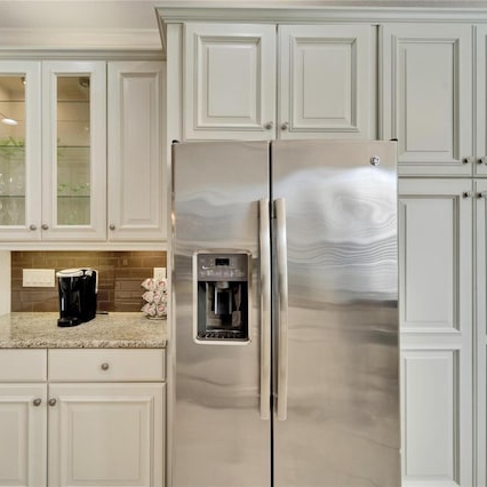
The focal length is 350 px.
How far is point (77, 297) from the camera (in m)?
1.925
